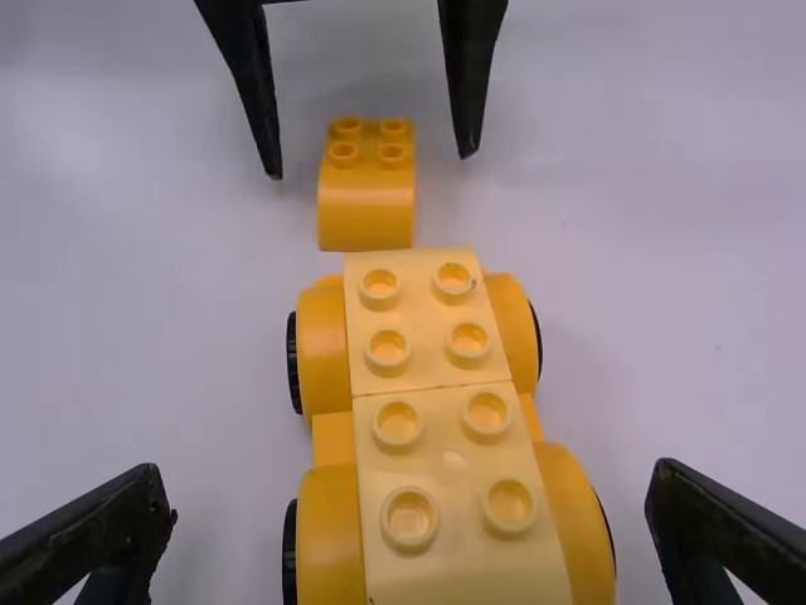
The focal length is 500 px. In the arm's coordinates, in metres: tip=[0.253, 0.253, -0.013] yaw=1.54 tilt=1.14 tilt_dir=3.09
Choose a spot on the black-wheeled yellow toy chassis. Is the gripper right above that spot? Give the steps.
Black-wheeled yellow toy chassis: at (325, 543)
Where the gripper would land: (408, 489)
Error right in the image: about -0.014 m
Error up in the image: about -0.011 m
Image right, in the arm's axes = (cos(yaw), sin(yaw)) = (cos(1.54), sin(1.54)) = (0.031, 1.000)
Image up, in the arm's axes = (-sin(yaw), cos(yaw)) = (-1.000, 0.031)
Move = error right * image right + error up * image up = -0.014 * (0.031, 1.000) + (-0.011) * (-1.000, 0.031) = (0.011, -0.014) m
Goal = tip + move = (0.253, 0.253) + (0.011, -0.014) = (0.264, 0.239) m
Distance to move = sqrt(0.011^2 + (-0.014)^2) = 0.018 m
Lined up (within 0.02 m)? 0.018 < 0.02, so yes
